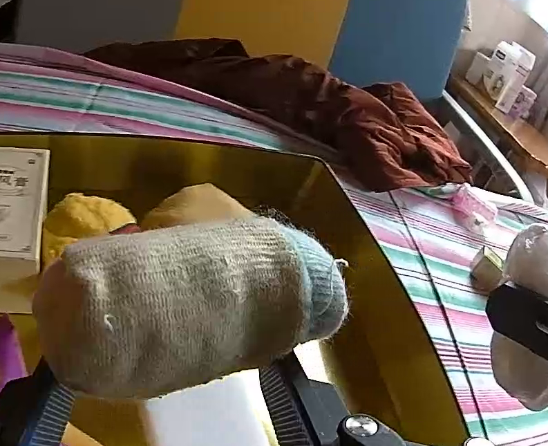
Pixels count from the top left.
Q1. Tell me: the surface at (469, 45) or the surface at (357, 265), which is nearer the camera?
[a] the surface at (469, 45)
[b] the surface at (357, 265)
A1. b

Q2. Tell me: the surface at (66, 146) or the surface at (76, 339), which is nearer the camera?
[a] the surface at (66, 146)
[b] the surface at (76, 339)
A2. b

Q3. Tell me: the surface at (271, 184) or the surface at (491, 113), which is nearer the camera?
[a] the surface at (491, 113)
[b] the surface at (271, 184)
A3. b

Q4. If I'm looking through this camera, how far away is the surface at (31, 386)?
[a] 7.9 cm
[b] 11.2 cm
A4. a

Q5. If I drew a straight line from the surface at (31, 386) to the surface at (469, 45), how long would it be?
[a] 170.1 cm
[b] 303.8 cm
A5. a

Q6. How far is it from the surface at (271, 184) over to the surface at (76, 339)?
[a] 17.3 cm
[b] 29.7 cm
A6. b

